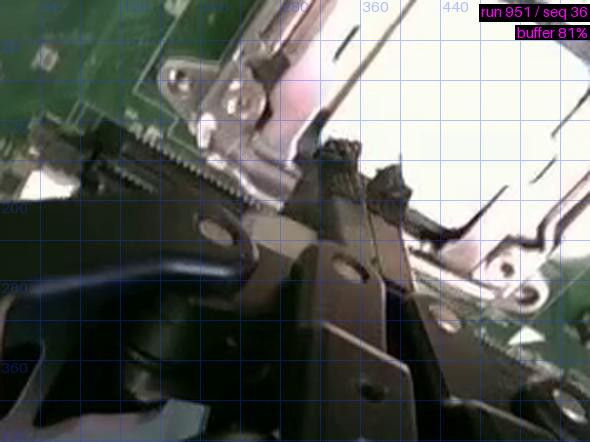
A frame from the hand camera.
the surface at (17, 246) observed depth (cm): 9
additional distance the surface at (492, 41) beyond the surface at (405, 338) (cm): 5
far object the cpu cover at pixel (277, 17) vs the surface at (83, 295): cpu cover at pixel (277, 17)
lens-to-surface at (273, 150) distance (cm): 18
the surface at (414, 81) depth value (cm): 17
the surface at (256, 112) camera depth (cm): 18
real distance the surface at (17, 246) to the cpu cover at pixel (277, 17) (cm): 9
